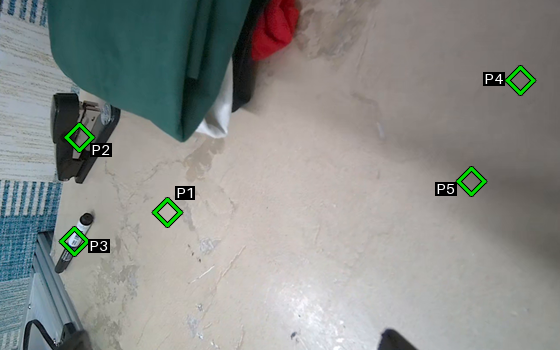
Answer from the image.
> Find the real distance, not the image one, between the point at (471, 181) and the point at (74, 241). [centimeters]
46.1cm
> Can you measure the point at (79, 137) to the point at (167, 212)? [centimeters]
18.0cm
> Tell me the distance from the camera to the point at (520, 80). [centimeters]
14.5cm
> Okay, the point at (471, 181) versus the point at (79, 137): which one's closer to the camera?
The point at (471, 181)
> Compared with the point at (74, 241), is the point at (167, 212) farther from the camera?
Nope
